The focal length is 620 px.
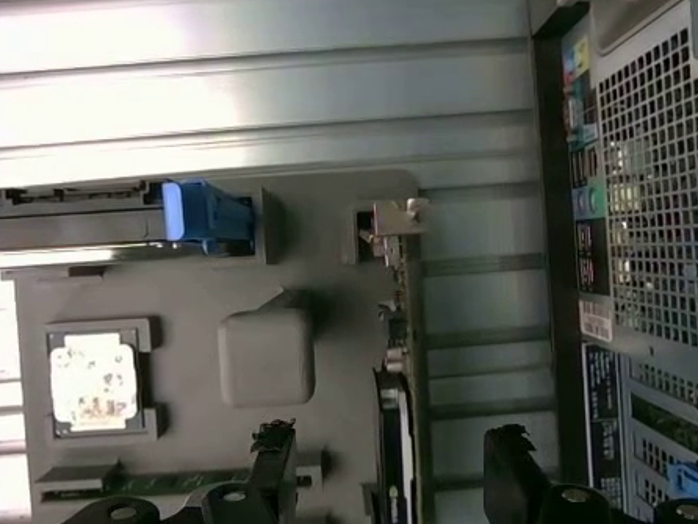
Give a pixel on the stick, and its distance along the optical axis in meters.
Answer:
[155, 474], 0.330 meters

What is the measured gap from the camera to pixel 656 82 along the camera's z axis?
22.7cm

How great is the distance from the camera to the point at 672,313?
230 millimetres

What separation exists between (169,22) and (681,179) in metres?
0.265

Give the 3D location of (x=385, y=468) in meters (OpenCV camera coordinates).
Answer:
(0.015, 0.087, 0.258)

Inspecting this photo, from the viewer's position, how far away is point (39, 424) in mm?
328

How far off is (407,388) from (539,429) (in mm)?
120

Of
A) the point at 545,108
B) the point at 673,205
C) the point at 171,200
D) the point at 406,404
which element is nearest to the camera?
the point at 171,200

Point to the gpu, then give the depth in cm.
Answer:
(398, 344), 26.0 cm

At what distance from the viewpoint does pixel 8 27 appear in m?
0.335

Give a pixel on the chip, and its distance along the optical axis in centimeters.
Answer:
[97, 380], 31.5 centimeters

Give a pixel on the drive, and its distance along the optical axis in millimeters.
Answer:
(61,213), 181 millimeters

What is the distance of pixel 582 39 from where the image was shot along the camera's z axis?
290 mm

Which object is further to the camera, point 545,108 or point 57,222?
point 545,108

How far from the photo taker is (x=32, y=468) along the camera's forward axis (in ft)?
1.084

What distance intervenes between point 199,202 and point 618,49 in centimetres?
19.0

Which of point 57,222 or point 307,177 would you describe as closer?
point 57,222

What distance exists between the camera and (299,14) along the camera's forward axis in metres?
0.332

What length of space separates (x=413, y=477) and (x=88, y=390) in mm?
172

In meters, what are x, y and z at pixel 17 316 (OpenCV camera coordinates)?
(-0.177, 0.029, 0.329)

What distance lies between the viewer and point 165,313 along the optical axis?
330 millimetres
